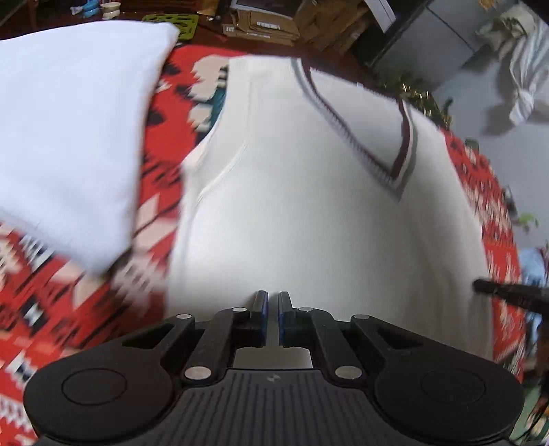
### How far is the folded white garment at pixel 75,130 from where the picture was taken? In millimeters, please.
122 mm

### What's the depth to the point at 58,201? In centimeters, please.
11.2 cm

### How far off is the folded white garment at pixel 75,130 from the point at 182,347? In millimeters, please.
158 mm

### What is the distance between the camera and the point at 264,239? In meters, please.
0.175 m

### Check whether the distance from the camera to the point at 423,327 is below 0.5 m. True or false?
True

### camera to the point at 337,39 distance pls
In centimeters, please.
111.2 cm

